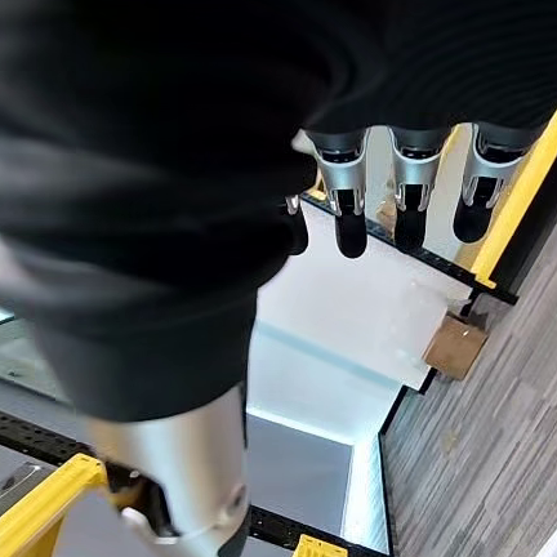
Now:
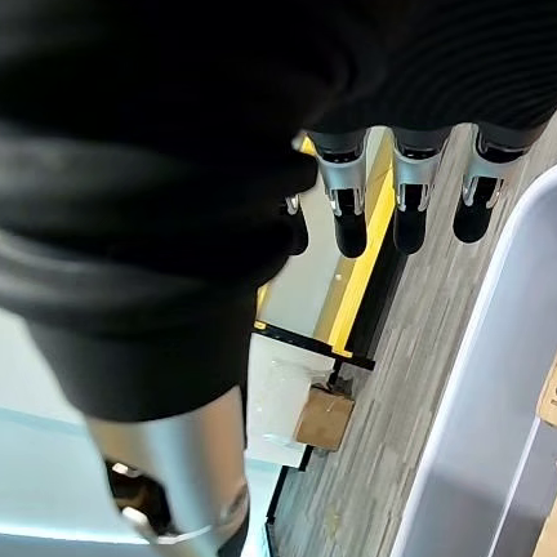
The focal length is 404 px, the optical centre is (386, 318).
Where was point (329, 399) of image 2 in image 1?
[463, 328]
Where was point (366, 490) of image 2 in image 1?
[492, 419]
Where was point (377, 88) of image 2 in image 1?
on the gripper
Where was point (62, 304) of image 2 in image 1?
on the gripper
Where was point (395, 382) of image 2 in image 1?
[542, 318]
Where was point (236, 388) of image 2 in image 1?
on the gripper
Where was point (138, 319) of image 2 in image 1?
on the gripper
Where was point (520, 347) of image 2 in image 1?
out of view
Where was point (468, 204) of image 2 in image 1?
on the gripper
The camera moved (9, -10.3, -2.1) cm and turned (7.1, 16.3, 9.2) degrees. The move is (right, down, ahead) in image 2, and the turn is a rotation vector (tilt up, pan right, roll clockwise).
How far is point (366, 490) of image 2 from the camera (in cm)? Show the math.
In image 1: (492, 419)
Lens distortion: small
Without the rotation = (492, 419) rotated by (-7.1, -16.3, -9.2) degrees = (395, 460)
Parallax in y = 460 - 490 = -30 px
Pixels from centre = 460 - 318 = 142 px
Depth = (focal length * move down - pixels from centre * move ahead) / parallax = (404 * (-10.3) - 142 * (-2.1)) / (-30) = (-4161.2 - (-298.2)) / (-30) = -3863 / (-30) = 128.8 cm
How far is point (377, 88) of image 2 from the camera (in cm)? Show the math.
In image 1: it moves with the camera, so can't triangulate
Estimated depth ≈ 7.6 cm
